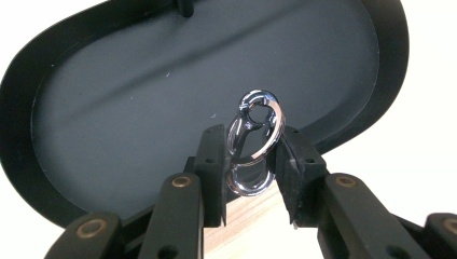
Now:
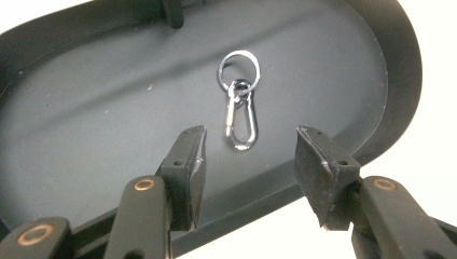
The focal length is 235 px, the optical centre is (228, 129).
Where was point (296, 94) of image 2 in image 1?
[297, 75]
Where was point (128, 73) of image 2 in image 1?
[147, 62]
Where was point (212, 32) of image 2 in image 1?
[221, 20]
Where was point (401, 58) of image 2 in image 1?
[392, 40]
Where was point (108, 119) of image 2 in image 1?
[133, 104]
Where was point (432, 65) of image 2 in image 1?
[420, 43]
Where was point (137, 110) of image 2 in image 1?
[158, 95]
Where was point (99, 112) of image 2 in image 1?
[125, 98]
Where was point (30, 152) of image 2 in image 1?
[71, 135]
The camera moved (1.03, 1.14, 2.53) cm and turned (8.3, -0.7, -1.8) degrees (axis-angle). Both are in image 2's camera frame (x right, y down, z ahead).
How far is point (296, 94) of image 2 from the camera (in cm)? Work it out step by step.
In image 1: (297, 75)
Lens distortion: small
Without the rotation = (297, 75) rotated by (-8.3, 0.7, 1.8) degrees = (300, 112)
Shift in y = 112 - 94 = 18 px
Pixels from centre = 112 - 129 = -17 px
Depth = (focal length * move down - pixels from centre * move ahead) / shift = (235 * 1.14 - (-17) * 2.53) / 18 = (267.9 - (-43.01)) / 18 = 310.91 / 18 = 17.3 cm
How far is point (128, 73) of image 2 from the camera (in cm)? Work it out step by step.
In image 1: (147, 62)
Lens distortion: small
Without the rotation = (147, 62) rotated by (-8.3, 0.7, 1.8) degrees = (154, 95)
Shift in x = 154 - 128 = 26 px
Pixels from centre = 154 - 228 = -74 px
Depth = (focal length * move right - pixels from centre * move ahead) / shift = (235 * 1.03 - (-74) * 2.53) / 26 = (242.05 - (-187.22)) / 26 = 429.27 / 26 = 16.5 cm
